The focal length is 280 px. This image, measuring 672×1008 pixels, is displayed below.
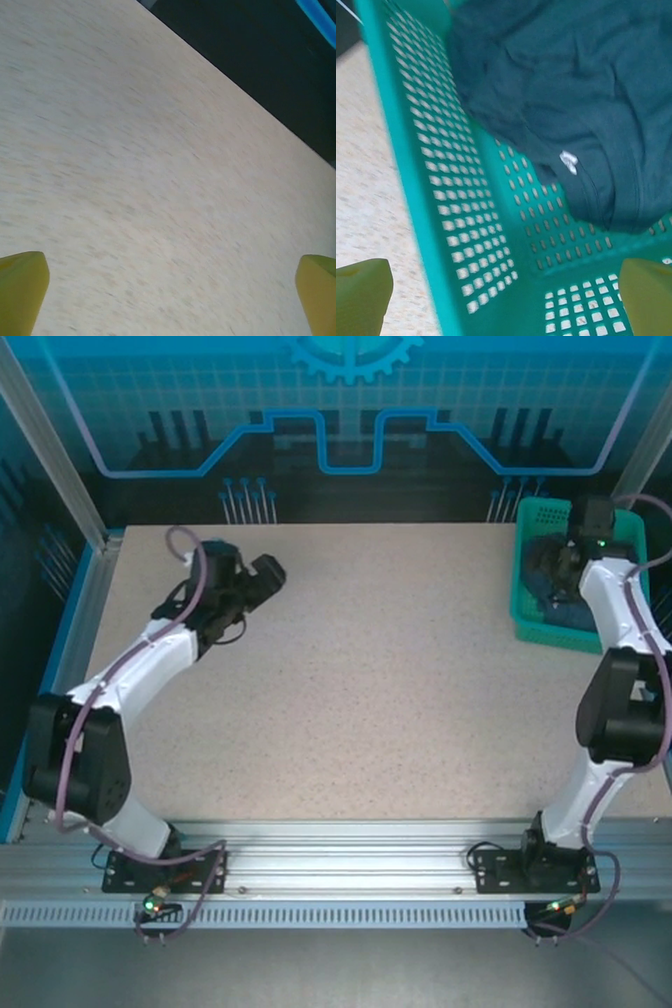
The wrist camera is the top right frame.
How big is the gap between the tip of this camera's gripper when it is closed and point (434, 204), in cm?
9.4

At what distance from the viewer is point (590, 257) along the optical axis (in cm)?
23.5

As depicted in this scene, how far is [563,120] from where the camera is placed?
21.6 cm

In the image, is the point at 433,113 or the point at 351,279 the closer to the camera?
the point at 351,279

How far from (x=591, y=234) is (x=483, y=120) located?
143mm

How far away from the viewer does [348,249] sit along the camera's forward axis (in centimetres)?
29.3

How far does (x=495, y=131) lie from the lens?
0.260m

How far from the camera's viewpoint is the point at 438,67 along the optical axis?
0.837ft

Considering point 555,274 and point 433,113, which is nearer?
point 433,113

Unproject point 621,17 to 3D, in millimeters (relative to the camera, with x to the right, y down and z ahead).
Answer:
(90, -116, 211)

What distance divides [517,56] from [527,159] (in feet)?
0.309

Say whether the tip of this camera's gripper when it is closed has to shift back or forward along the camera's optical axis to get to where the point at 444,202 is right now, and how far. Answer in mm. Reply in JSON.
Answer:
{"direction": "forward", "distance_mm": 91}

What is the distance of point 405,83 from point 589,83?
13.9 centimetres

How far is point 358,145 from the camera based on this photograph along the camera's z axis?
30.9 centimetres

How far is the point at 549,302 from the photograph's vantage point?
0.675 ft

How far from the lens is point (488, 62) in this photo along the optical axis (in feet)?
0.869

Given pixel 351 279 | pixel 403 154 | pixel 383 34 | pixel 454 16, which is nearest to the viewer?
pixel 351 279

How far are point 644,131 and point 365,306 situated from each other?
19.2cm

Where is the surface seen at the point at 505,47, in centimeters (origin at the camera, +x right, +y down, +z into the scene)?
(0.2, -11.3, 25.8)

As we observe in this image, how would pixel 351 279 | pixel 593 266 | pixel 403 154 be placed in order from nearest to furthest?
pixel 351 279 → pixel 403 154 → pixel 593 266

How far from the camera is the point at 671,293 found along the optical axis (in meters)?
0.066

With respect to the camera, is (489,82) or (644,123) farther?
(489,82)

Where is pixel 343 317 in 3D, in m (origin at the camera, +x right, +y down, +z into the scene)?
(-0.040, 0.037, 0.066)

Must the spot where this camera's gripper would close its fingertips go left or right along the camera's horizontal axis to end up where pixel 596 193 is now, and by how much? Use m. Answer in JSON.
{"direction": "right", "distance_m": 0.072}

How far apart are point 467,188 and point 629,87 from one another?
0.470ft

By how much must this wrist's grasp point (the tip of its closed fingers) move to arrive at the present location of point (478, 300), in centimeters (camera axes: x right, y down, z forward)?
(-1.7, 5.0, 8.2)
